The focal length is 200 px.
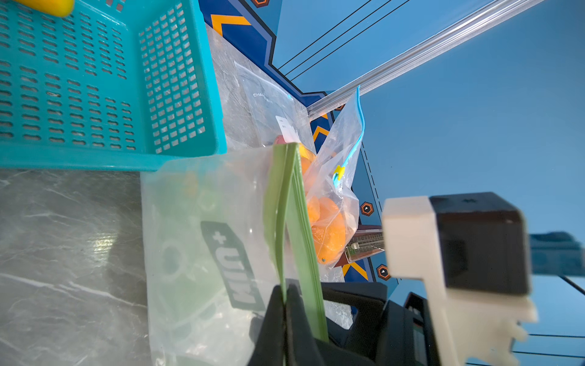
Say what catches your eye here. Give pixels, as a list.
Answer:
- green zipper strip (281, 206)

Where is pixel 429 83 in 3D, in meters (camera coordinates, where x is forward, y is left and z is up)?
(0.653, -0.459, 0.288)

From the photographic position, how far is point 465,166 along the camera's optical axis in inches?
23.02

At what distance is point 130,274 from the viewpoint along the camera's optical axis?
0.711ft

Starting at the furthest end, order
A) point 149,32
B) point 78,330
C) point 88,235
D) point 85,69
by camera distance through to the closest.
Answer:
point 149,32
point 85,69
point 88,235
point 78,330

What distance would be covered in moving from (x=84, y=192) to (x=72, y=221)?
1.08 inches

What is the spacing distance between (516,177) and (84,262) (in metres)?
0.852

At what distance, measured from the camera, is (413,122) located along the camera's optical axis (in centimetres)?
66.8

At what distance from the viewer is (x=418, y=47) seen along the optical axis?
0.649 m

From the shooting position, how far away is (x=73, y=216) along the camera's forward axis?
0.194 meters

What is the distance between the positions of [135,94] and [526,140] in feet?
2.779

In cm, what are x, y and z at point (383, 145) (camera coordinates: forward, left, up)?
(71.4, -33.8, 11.0)

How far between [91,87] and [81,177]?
3.90 inches

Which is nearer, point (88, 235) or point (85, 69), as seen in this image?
point (88, 235)

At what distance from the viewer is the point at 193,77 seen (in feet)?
0.798

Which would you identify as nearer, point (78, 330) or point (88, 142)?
point (78, 330)

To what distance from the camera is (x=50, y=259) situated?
0.175 metres

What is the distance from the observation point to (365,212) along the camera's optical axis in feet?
2.385
